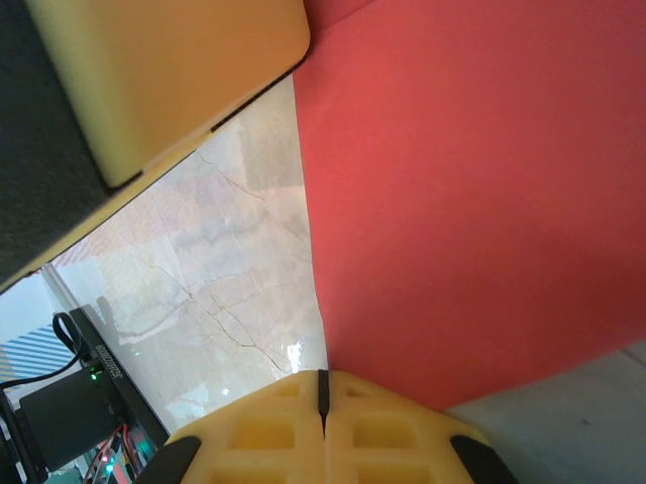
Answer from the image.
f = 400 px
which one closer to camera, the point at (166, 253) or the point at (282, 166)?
Pretty sure it's the point at (282, 166).
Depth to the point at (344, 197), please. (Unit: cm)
It's 7.1 cm away.
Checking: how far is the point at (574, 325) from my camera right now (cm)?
4.9 cm from the camera.
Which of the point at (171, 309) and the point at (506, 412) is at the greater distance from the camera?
Looks like the point at (171, 309).
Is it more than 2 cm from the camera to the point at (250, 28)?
Yep
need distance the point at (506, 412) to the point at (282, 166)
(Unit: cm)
It's about 5.9 cm.
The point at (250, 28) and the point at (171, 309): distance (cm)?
It comes to 14.0 cm.
